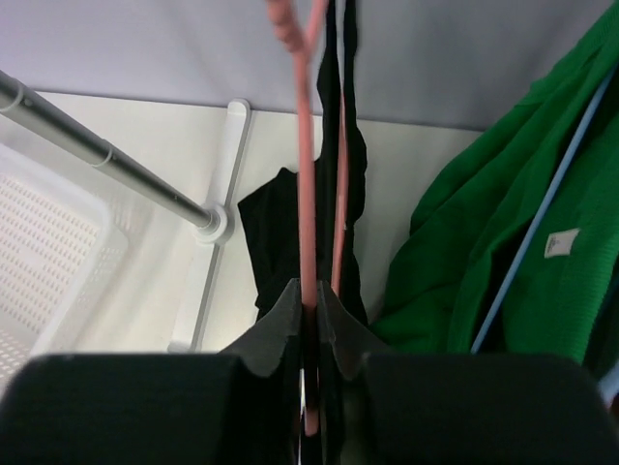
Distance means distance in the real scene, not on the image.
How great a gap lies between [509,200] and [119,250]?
47.6 centimetres

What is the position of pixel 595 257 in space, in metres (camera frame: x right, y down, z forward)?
(0.106, 0.008, 0.141)

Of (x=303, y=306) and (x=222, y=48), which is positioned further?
(x=222, y=48)

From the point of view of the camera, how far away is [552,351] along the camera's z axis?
0.148 meters

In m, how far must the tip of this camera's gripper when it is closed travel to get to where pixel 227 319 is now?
0.386

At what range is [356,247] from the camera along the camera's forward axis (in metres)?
0.503

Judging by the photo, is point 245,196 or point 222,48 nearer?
point 222,48

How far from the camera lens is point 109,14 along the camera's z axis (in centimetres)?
41.3

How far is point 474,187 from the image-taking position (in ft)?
1.114

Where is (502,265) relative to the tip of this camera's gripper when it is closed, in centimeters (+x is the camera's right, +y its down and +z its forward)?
(11.6, -0.2, 7.8)

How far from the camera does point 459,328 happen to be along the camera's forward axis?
22.8 centimetres

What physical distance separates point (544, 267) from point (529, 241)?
0.025 m

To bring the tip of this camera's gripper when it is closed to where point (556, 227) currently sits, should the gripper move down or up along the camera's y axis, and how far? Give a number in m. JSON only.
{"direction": "up", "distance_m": 0.024}

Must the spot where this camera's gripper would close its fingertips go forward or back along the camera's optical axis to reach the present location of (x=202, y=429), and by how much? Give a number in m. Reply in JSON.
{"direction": "back", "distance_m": 0.115}

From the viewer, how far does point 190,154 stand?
0.567 meters

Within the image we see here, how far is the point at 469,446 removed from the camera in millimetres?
29

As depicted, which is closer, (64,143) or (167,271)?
(64,143)

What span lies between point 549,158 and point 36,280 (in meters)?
0.650

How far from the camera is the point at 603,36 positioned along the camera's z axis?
0.201 meters

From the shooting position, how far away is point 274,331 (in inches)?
3.59

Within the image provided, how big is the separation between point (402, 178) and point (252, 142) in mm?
223

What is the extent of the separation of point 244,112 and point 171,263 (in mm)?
238

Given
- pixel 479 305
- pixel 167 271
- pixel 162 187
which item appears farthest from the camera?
pixel 167 271

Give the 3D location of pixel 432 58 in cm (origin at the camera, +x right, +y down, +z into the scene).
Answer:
(12.5, -18.6, 39.3)

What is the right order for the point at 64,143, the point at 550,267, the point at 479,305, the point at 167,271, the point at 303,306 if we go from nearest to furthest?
the point at 303,306 → the point at 550,267 → the point at 479,305 → the point at 64,143 → the point at 167,271

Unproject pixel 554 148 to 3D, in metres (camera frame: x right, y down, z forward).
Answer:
(0.138, -0.050, 0.214)

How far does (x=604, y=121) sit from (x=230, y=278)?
0.434 metres
